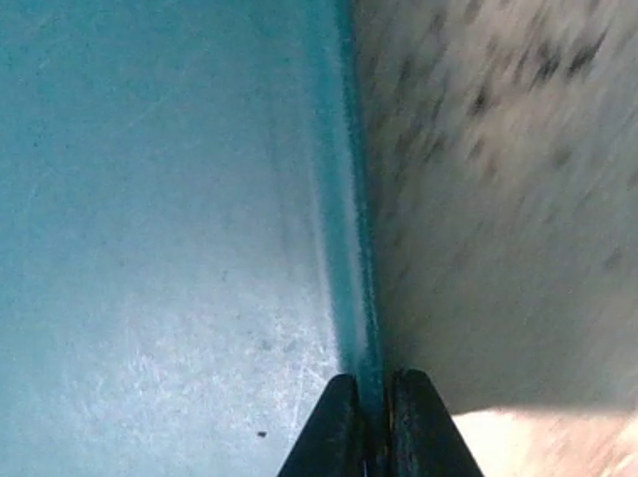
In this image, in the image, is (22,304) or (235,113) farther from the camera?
(22,304)

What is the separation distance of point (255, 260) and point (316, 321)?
0.040 ft

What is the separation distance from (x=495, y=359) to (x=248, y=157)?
4.4 cm

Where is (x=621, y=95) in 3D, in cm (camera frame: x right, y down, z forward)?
(3.5, -1.6, 7.2)

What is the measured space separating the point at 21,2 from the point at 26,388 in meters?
0.068

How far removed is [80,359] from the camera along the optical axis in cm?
11.6

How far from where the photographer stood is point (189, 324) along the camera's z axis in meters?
0.104

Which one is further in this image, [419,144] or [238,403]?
[238,403]

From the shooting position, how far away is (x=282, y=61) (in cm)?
8.1

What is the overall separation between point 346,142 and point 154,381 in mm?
55

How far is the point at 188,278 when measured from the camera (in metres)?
0.101

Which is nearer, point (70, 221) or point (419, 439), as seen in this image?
point (419, 439)

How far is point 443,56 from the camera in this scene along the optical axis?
3.03 inches

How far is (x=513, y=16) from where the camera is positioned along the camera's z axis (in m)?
0.073

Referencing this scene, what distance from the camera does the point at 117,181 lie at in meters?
0.097

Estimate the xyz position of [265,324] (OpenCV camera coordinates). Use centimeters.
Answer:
(-0.8, 1.2, 9.9)

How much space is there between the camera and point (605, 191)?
0.077 m

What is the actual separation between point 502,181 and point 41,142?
66 millimetres

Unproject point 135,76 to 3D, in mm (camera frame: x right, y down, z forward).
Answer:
(-24, -22, 89)

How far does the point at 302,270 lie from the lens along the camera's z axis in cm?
9.3
